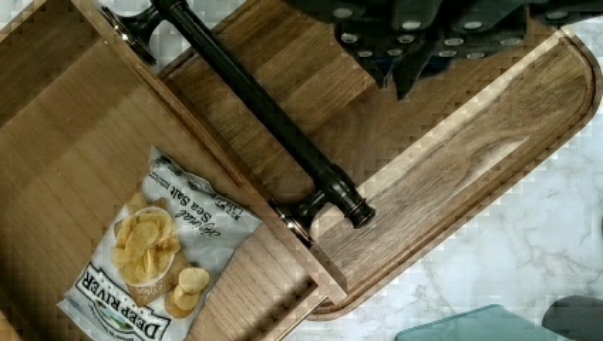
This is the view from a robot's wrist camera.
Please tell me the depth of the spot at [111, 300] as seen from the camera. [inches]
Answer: 15.2
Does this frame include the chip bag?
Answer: yes
